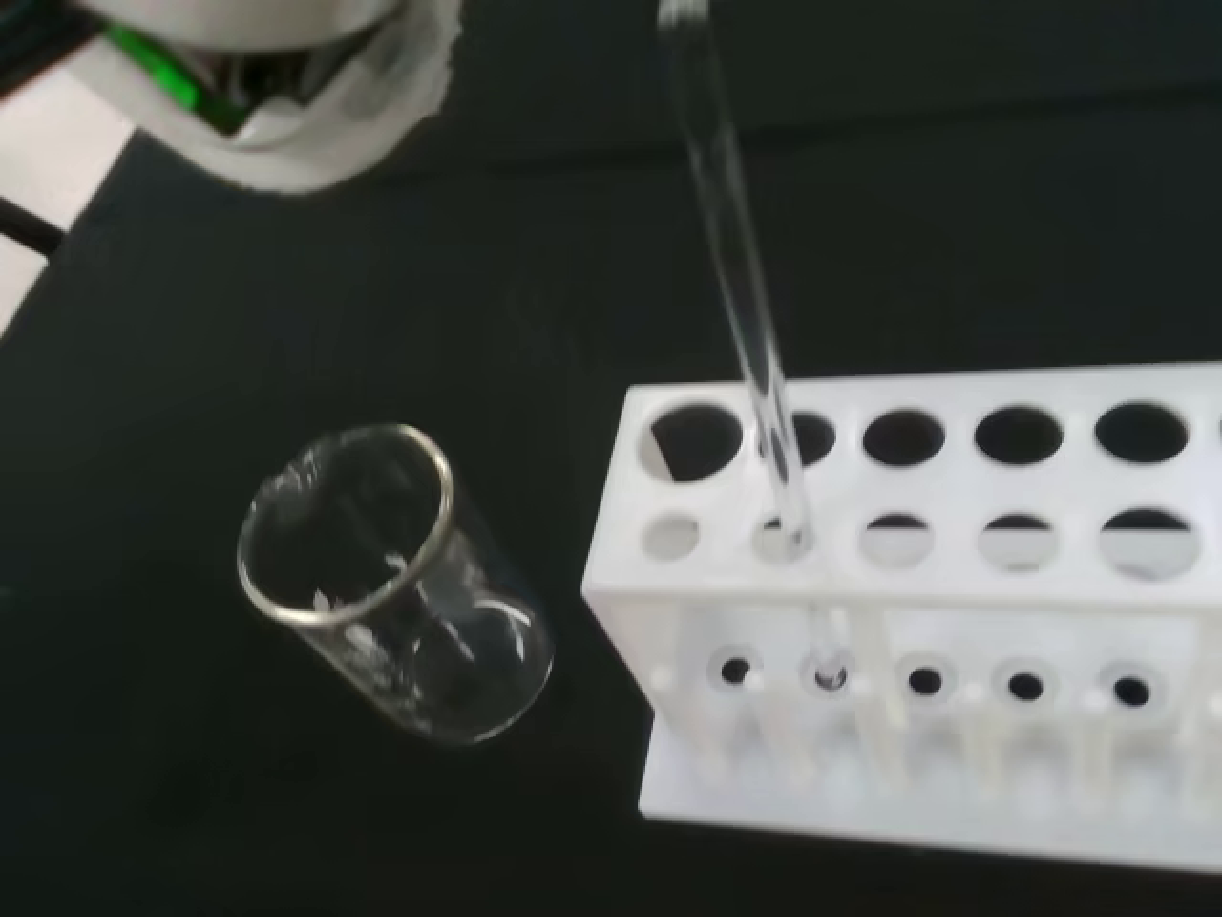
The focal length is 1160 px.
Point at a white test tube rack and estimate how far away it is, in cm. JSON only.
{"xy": [1007, 581], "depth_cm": 27.5}
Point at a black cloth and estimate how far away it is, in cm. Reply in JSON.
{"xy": [986, 190], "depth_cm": 47.7}
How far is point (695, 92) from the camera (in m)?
0.186
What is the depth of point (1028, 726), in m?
0.336
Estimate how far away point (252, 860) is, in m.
0.389
